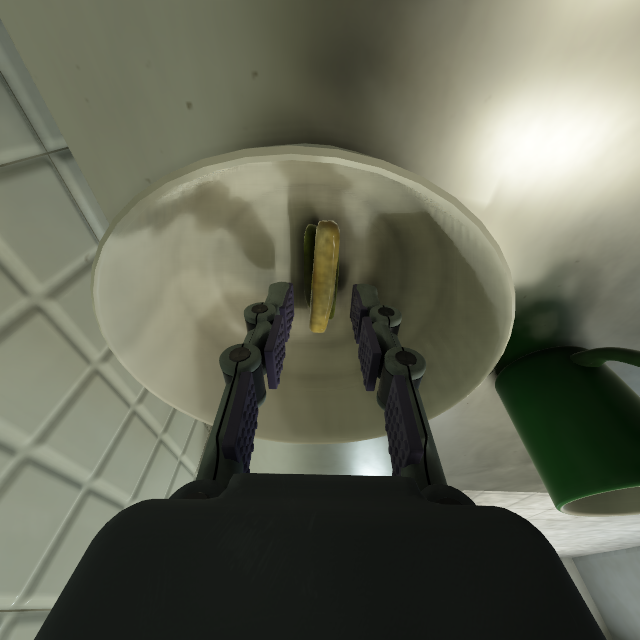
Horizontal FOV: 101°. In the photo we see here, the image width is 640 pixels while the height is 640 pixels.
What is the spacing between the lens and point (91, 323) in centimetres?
30.4

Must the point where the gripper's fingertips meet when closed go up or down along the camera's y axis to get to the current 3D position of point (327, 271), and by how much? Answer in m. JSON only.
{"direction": "up", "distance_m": 0.023}

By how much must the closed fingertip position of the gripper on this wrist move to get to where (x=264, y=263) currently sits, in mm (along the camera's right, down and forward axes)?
(-35, -32, 18)

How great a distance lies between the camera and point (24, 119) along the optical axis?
0.23m

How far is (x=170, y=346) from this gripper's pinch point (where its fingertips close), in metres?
0.09

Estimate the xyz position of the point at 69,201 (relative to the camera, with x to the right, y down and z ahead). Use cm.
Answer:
(-26.1, -12.3, 27.3)

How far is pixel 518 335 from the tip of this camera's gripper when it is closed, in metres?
0.16

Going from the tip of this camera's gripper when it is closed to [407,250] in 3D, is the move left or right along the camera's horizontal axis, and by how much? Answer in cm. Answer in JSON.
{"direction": "right", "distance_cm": 4.8}

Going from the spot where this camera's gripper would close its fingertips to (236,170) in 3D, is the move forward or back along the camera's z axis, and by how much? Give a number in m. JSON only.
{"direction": "back", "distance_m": 0.032}

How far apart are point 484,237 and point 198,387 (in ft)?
0.53

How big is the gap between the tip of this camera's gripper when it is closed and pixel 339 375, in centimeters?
7.8

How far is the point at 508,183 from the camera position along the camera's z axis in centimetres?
12.8

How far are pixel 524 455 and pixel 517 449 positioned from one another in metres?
0.03

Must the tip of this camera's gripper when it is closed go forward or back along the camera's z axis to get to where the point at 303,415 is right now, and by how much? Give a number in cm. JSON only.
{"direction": "forward", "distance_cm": 4.6}

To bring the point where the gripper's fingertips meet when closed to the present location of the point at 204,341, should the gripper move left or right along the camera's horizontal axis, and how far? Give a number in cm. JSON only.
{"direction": "left", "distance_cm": 7.7}

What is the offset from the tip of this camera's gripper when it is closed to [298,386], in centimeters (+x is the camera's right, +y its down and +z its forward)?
(-1.8, 5.2, 5.9)

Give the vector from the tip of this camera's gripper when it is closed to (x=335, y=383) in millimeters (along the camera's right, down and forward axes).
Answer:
(10, 50, 59)

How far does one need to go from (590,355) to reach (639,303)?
0.05 meters

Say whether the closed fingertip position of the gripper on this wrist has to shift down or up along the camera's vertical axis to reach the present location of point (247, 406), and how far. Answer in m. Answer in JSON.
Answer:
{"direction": "down", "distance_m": 0.029}

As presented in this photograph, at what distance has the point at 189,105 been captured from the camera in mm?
110
